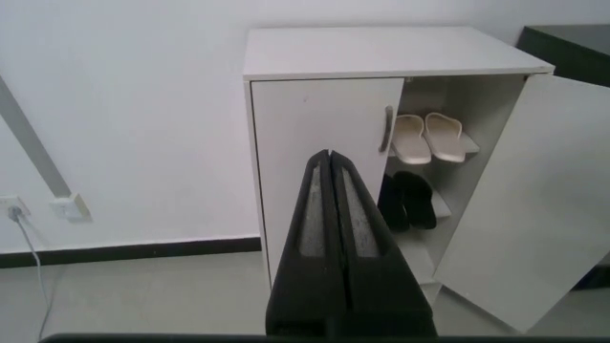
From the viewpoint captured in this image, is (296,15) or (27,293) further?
(27,293)

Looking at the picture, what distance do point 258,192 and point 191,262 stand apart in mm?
568

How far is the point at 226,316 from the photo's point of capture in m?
0.84

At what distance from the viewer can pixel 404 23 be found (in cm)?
63.5

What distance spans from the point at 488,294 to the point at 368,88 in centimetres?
59.1

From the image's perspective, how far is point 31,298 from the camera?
0.87 m

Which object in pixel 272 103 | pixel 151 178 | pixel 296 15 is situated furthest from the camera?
pixel 151 178

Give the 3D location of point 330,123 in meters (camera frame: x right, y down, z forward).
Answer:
(0.037, -0.071, 0.467)

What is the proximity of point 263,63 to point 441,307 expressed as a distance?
0.83m

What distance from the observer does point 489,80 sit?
0.58 metres

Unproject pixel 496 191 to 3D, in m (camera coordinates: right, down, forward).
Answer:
(0.361, 0.038, 0.592)

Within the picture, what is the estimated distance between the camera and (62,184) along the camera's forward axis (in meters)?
0.77

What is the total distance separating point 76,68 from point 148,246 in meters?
0.53

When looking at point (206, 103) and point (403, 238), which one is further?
point (403, 238)

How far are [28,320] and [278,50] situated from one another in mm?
975

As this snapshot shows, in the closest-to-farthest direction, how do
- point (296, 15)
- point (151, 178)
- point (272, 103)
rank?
point (272, 103)
point (296, 15)
point (151, 178)

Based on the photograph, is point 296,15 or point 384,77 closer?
point 384,77

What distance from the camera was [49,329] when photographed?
0.80m

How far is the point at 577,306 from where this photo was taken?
90.8 centimetres

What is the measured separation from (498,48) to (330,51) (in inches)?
11.29

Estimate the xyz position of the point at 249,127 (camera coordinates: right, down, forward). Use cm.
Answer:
(-7.9, -6.2, 44.1)

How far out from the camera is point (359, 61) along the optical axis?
1.469 ft

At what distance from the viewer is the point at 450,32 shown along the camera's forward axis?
0.60 m
